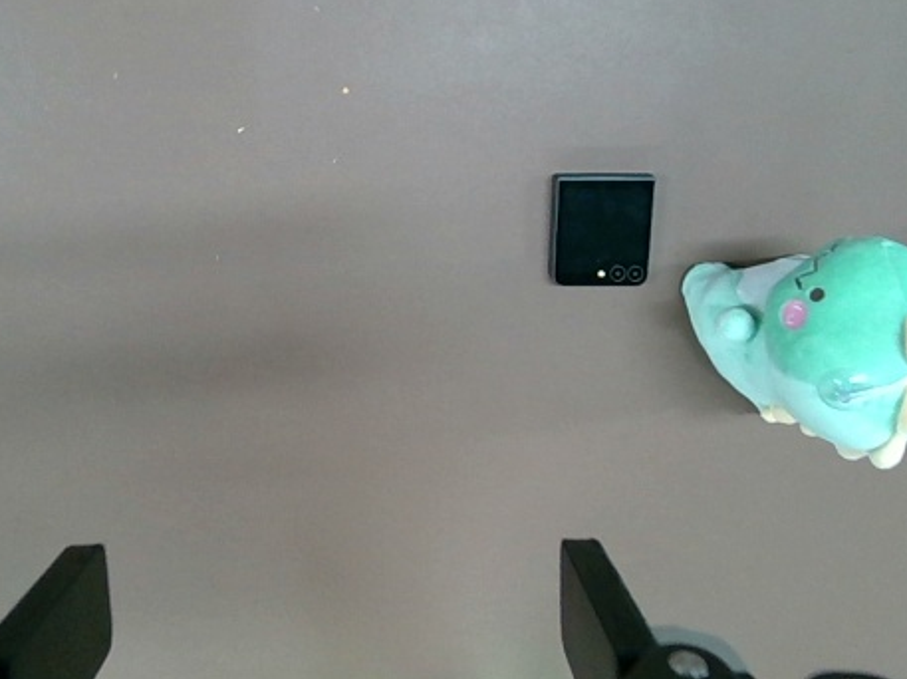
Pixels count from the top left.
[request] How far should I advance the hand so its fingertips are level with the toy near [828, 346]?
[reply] 26.1 cm or so.
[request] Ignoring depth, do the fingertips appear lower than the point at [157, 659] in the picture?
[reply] No.
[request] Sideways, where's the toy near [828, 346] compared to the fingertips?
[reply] Close to 26.1 cm to the right.
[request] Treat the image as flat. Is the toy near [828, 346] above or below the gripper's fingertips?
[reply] In the image, the toy near [828, 346] is above the gripper's fingertips.
